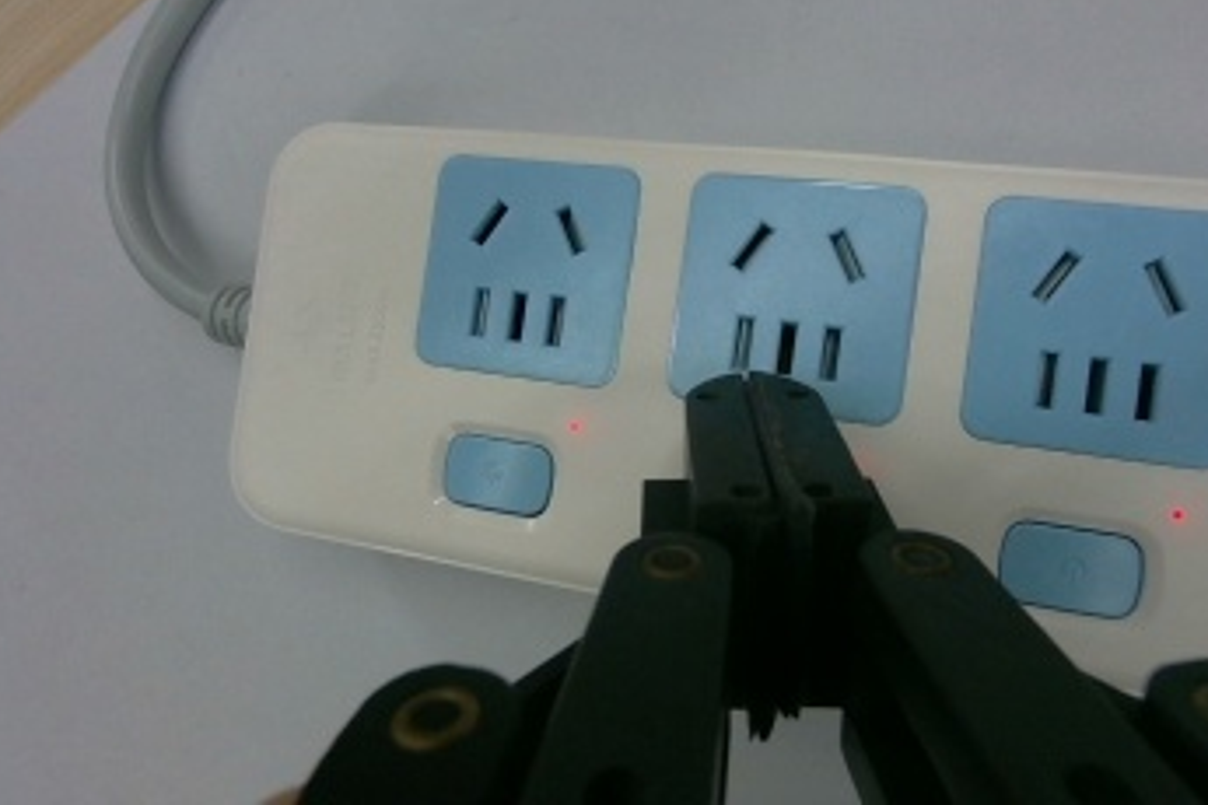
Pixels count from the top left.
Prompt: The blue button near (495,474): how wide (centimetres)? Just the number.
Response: 1.1

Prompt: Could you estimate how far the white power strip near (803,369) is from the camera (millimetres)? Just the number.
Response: 109

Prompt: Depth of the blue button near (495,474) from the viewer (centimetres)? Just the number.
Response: 11.8

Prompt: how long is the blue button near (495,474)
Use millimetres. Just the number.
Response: 18

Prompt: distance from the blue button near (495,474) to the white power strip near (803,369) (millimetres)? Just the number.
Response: 50

